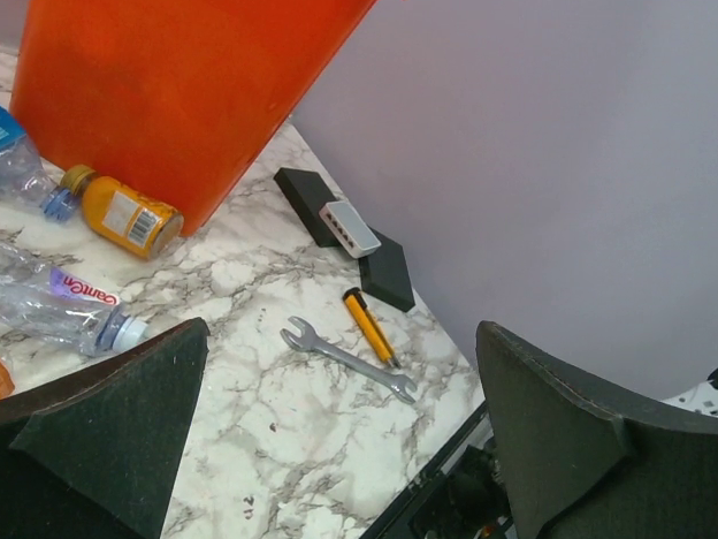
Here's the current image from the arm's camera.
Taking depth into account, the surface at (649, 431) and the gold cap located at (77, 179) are 535 mm apart.
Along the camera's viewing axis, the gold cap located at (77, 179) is 465 mm out.
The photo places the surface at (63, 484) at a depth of 77 mm.
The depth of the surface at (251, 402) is 473 mm.
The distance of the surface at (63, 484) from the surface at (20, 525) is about 8 mm.
